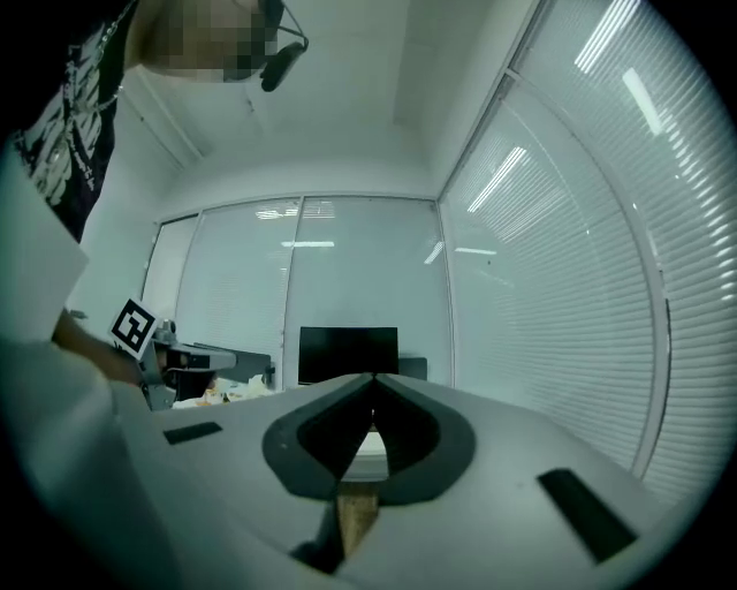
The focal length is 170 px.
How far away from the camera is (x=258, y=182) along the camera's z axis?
1.470 metres

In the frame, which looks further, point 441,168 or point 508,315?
point 441,168

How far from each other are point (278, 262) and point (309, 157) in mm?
1245

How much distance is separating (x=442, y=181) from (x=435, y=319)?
1200 millimetres

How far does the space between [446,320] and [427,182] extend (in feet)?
4.400

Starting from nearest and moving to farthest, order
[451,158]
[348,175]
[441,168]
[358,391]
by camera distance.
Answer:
1. [358,391]
2. [451,158]
3. [441,168]
4. [348,175]

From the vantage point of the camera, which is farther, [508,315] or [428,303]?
[428,303]

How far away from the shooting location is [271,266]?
129.4cm

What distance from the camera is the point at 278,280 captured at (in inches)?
50.01

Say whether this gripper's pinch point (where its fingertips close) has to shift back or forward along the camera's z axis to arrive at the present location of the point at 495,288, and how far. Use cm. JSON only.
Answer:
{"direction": "forward", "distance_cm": 68.8}

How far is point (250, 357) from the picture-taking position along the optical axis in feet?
3.598

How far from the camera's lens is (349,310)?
4.096 ft

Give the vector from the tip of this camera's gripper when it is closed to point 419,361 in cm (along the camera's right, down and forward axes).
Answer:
(34.5, 43.7, 103.4)

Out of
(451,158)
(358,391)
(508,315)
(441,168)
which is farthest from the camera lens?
(441,168)

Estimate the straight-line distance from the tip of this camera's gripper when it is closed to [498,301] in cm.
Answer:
93.6

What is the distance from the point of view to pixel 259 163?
153.7cm

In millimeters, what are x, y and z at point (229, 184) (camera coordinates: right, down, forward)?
(-1613, -1210, 1470)

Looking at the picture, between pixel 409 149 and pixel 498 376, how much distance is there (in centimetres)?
227.4

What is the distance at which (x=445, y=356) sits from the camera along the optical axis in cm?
119.5

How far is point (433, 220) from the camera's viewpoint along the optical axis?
1447 mm

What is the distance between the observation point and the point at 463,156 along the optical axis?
95.5cm

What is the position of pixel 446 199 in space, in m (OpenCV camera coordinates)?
(0.643, -0.782, 1.325)

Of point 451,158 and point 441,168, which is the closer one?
point 451,158

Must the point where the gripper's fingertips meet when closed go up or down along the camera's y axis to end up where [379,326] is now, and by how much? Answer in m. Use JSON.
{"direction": "down", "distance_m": 0.204}

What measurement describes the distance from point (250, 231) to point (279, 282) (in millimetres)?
635

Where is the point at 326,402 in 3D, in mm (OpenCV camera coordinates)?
(-19, 48, 66)

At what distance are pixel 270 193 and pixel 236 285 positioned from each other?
3.108 ft
